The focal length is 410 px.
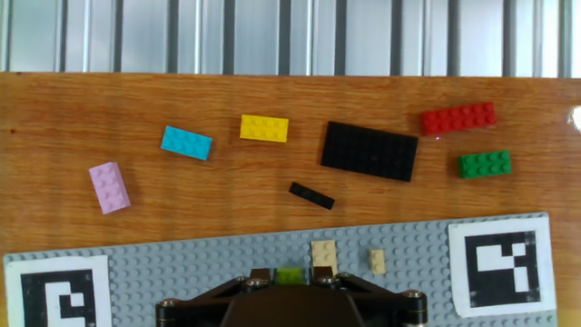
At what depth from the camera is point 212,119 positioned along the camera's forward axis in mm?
291

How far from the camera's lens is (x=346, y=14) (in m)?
0.29

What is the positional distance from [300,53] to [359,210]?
119 mm

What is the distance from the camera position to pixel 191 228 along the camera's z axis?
29.0 cm

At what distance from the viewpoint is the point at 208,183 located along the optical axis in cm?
29.1

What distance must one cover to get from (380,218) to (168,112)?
0.17 m

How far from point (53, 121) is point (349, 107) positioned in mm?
210

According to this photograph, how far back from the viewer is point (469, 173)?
0.28m

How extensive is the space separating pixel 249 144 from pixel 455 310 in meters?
0.18

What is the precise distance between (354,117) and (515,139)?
0.12 m

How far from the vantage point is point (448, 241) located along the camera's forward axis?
11.28 inches

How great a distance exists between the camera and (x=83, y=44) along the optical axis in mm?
293

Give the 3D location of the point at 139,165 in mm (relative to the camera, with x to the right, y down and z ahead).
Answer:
(-109, -2, 291)

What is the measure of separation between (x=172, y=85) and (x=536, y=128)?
26.0 cm

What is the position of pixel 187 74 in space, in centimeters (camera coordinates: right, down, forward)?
(-7.6, -6.7, 29.1)

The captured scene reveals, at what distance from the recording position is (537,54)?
294 mm

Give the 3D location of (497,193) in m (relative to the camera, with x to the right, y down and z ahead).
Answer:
(0.143, 0.017, 0.291)

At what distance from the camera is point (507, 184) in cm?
29.1
